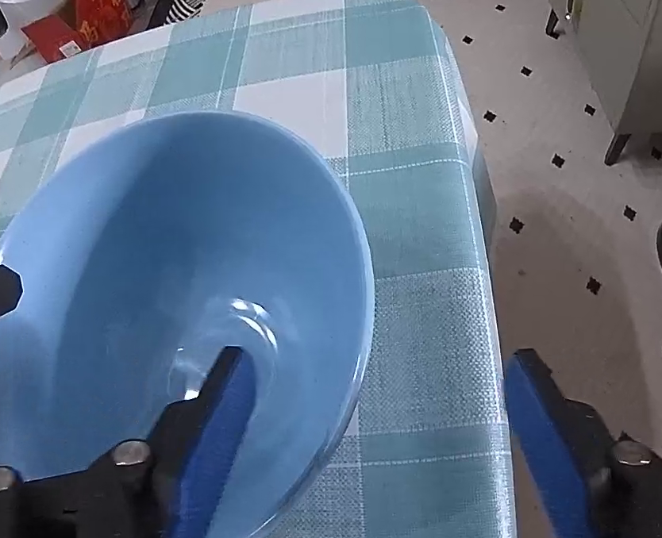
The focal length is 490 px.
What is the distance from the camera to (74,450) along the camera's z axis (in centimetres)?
17.7

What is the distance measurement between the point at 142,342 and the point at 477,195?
19.5 cm

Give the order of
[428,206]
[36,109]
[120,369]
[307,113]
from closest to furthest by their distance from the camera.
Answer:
1. [120,369]
2. [428,206]
3. [307,113]
4. [36,109]

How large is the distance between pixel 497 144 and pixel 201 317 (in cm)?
68.4

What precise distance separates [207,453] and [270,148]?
0.383ft

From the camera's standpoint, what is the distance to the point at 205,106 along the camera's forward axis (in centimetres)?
31.1

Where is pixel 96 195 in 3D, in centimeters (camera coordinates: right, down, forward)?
(-10.5, -3.1, 19.7)

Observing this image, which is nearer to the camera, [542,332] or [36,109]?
[36,109]

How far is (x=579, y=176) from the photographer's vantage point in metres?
0.713

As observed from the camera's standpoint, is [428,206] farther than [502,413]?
Yes

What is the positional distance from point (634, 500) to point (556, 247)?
0.679 metres

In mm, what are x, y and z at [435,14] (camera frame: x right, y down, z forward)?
(224, -565, 958)

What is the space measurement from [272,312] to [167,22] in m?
1.257

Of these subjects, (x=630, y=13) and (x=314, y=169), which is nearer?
(x=314, y=169)

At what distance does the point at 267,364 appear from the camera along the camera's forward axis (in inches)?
8.29

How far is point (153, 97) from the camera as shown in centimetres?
33.0

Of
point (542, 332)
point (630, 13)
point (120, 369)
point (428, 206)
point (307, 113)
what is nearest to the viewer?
point (120, 369)

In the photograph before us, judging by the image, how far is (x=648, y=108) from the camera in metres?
0.545

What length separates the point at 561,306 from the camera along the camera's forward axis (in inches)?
24.90

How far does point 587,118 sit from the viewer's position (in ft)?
2.487

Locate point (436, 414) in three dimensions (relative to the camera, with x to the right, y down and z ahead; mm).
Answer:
(44, 62, 195)

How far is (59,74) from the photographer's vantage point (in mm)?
387

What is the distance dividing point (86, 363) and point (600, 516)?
21.3 cm
